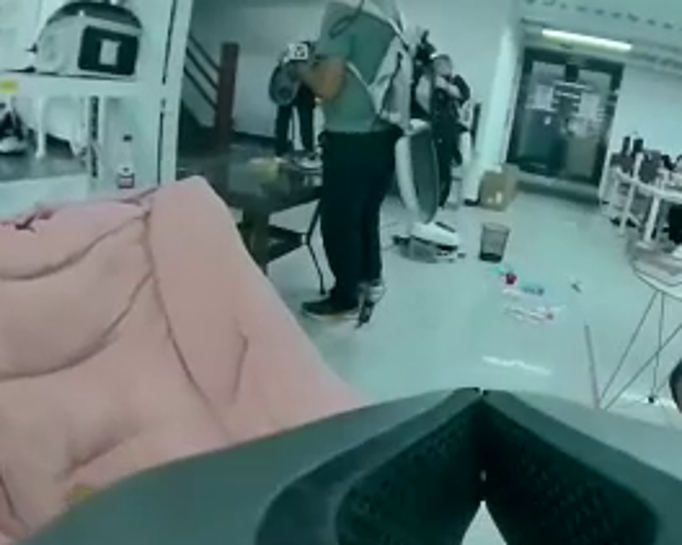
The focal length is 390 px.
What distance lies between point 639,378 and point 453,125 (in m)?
2.36

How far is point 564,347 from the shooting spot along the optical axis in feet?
5.54

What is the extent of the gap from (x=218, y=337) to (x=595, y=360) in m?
1.66

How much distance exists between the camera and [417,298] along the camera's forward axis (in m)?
2.10

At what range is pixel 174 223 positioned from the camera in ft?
2.25

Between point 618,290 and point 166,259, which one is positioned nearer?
point 166,259

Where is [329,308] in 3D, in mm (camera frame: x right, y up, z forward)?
(-55, -165, 1873)

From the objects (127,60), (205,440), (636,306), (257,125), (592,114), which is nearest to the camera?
(205,440)

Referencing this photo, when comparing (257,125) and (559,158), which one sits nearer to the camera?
(559,158)

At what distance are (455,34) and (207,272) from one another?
3.64 m

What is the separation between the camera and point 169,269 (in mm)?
679

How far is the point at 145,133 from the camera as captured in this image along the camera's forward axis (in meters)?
1.36

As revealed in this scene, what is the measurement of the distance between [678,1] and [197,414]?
160.13 inches

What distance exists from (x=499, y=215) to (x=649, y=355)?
217.9 centimetres

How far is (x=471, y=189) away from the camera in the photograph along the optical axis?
366.4 centimetres

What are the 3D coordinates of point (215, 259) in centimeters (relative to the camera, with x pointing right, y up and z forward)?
(-20.7, 1.8, 67.9)

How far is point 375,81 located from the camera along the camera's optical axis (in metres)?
1.38

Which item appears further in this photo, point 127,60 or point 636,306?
point 636,306

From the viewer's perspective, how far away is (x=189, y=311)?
2.205 feet

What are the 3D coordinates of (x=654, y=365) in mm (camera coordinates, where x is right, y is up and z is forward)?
(1415, -511, 1468)

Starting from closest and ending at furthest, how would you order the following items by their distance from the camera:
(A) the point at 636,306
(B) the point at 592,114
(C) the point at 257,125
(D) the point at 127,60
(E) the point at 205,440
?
(E) the point at 205,440 → (D) the point at 127,60 → (A) the point at 636,306 → (B) the point at 592,114 → (C) the point at 257,125

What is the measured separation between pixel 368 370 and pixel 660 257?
1180mm

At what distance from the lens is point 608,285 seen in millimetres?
2229
